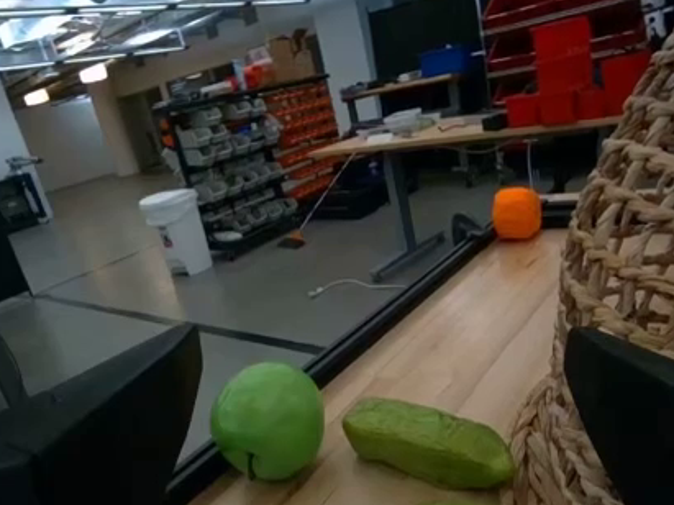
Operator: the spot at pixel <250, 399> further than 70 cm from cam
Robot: No.
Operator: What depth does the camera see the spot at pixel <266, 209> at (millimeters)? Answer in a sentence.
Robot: The distance from the camera to the spot at pixel <266, 209> is 4365 mm.
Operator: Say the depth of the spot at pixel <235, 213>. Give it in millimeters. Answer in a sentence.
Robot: The estimated depth of the spot at pixel <235, 213> from the camera is 4194 mm.
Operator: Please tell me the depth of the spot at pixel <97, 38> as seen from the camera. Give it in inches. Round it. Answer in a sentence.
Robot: The estimated depth of the spot at pixel <97, 38> from the camera is 215 in.
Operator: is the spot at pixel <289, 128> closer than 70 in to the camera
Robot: No.
